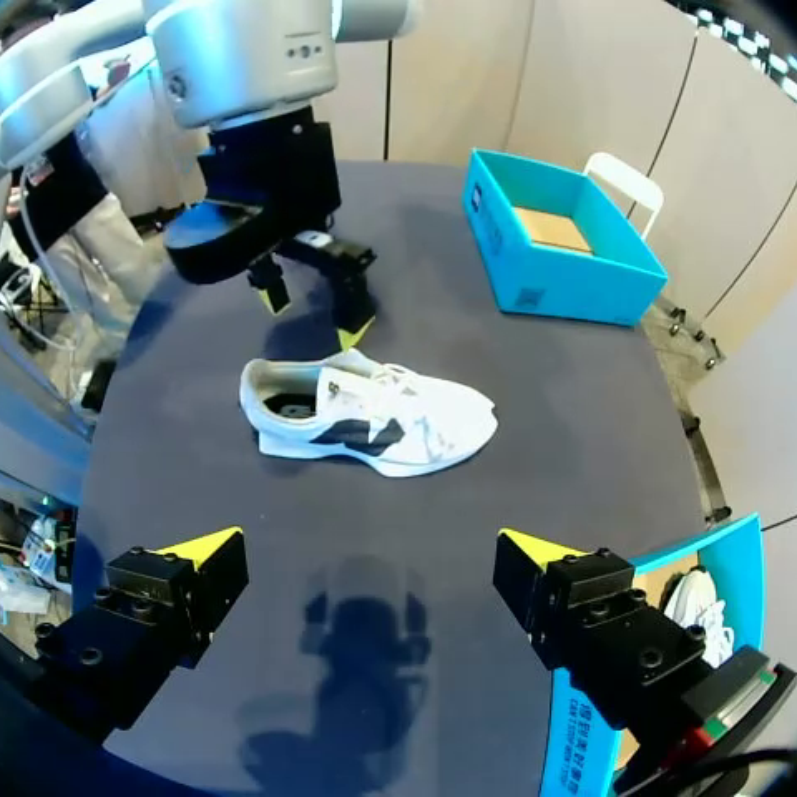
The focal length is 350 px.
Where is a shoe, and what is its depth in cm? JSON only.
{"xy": [394, 419], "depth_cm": 35.6}
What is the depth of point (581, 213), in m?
0.632
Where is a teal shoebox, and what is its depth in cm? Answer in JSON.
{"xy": [608, 286], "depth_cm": 44.7}
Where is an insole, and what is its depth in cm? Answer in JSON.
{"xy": [291, 405], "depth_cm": 40.2}
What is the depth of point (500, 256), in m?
0.502
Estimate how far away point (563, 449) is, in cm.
42.2
